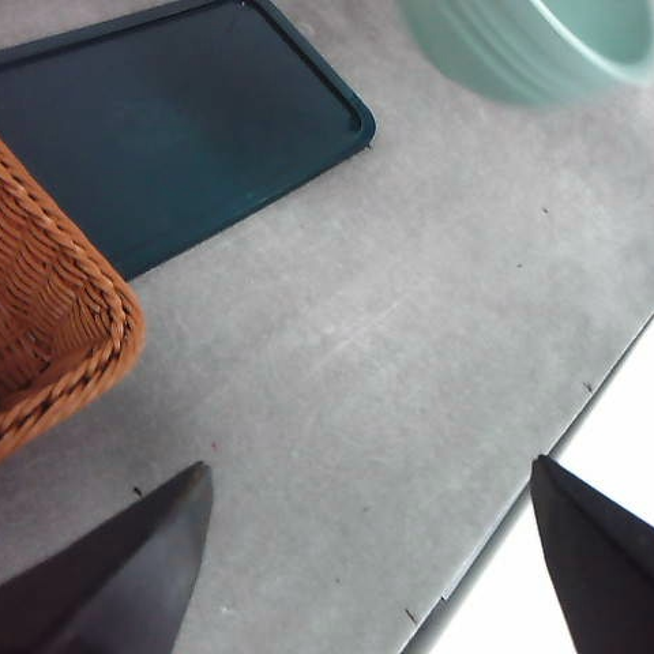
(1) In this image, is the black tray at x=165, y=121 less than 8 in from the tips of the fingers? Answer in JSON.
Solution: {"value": false}
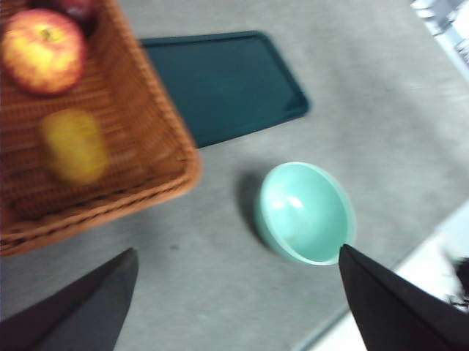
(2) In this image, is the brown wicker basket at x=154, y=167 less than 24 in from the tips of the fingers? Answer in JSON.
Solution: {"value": true}
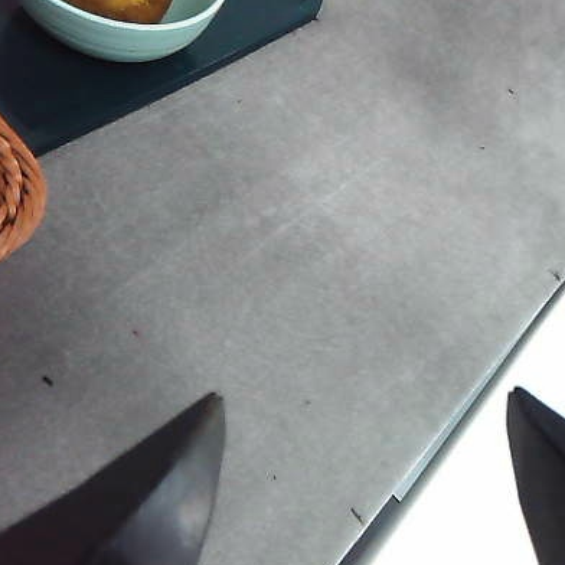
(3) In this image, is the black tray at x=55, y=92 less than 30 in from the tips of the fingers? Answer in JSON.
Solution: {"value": true}
